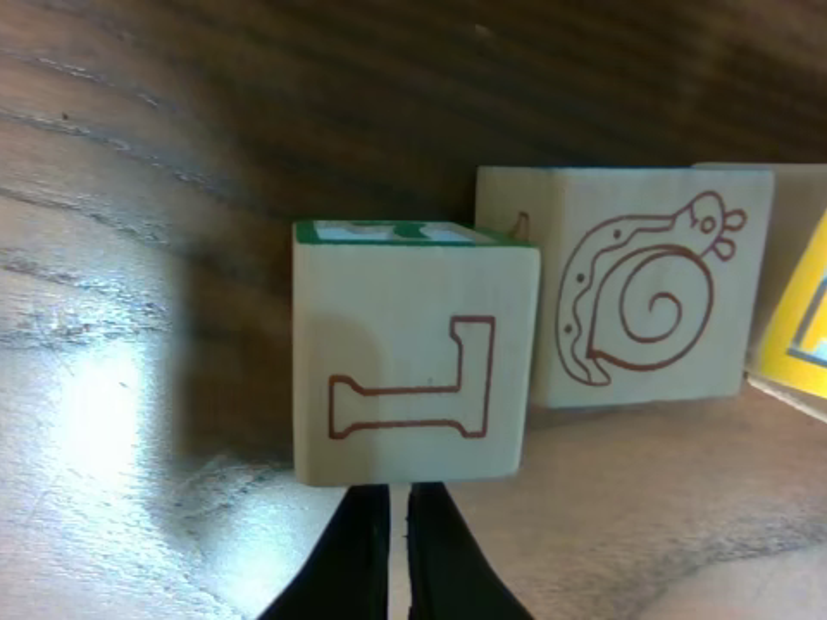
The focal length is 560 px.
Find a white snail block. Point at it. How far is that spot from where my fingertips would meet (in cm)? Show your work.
Where the fingertips would meet: pixel (386, 513), depth ≈ 9.5 cm
White snail block: pixel (646, 235), depth ≈ 6.8 cm
Forward = object depth - fingertip depth = 6.8 - 9.5 = -2.7 cm
Right of the fingertips ≈ 3.2 cm
Down from the fingertips ≈ -4.4 cm
Distance = sqrt(forward^2 + right^2 + down^2) = sqrt((-2.7)^2 + 3.2^2 + (-4.4)^2) = 6.1 cm
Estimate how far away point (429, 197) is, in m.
0.093
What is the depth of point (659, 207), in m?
0.067
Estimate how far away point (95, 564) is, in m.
0.100
